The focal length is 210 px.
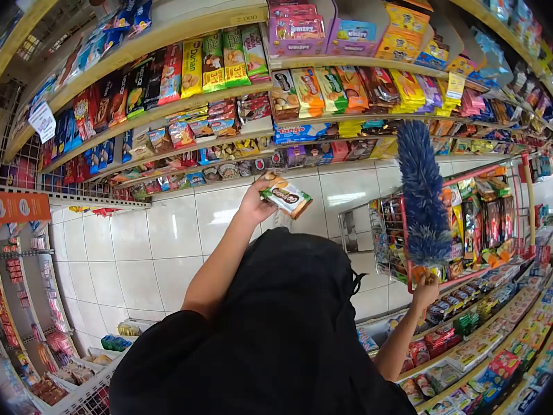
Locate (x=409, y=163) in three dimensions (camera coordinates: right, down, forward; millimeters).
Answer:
(373, -123, 506)

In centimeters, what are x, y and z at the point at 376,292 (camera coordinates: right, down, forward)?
(66.1, 55.1, 120.9)

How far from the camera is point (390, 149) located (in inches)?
40.41

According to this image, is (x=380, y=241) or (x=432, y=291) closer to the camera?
(x=432, y=291)

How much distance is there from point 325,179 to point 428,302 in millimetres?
960

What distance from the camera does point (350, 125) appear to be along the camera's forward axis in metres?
0.752

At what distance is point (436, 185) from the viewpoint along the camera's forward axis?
0.461 metres

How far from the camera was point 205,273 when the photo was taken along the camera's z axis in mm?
358

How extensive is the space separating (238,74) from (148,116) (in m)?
0.249

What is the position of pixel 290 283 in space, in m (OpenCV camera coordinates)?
(0.023, 0.125, 0.335)

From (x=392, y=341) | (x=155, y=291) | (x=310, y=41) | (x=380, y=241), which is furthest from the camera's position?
(x=155, y=291)

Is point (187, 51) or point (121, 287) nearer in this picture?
point (187, 51)

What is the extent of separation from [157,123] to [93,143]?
0.267 m

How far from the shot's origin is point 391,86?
46.8 cm

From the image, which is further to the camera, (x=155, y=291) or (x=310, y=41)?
(x=155, y=291)

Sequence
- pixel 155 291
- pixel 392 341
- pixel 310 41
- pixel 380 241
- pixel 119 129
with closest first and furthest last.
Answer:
pixel 310 41, pixel 392 341, pixel 119 129, pixel 380 241, pixel 155 291

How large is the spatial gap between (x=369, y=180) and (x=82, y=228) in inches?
89.70

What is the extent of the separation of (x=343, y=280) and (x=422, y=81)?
0.624 metres

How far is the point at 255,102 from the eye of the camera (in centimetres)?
64.3

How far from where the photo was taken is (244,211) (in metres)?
0.459

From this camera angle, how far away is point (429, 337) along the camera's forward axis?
79.6 cm

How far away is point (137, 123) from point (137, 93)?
0.081m

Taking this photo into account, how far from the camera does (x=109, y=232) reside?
1.258 m
